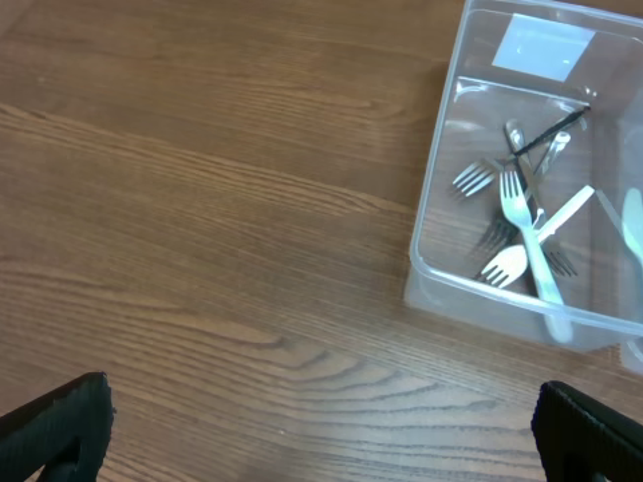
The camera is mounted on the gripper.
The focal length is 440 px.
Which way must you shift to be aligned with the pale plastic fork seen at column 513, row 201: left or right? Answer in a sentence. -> To center on the pale plastic fork seen at column 513, row 201, the arm must translate right.
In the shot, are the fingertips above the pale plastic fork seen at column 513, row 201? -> No.
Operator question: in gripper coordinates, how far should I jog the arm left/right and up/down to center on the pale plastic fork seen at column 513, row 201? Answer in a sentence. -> In the gripper's frame, pointing the fingers straight at the pale plastic fork seen at column 513, row 201 calls for a shift of 0.177 meters to the right and 0.073 meters down.
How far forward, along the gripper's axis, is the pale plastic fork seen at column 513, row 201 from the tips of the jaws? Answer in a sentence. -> Counting only the direction the gripper points, the pale plastic fork seen at column 513, row 201 is ahead of the jaw tips by 0.314 meters.
